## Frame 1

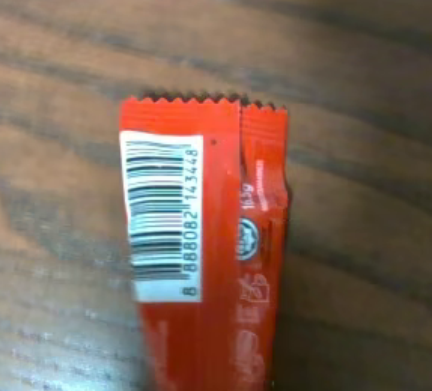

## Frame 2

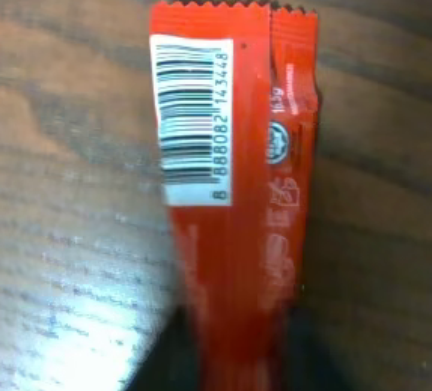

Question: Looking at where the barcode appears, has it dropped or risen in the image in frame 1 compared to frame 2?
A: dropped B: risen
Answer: A: dropped

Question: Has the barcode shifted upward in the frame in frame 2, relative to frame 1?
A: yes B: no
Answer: A: yes

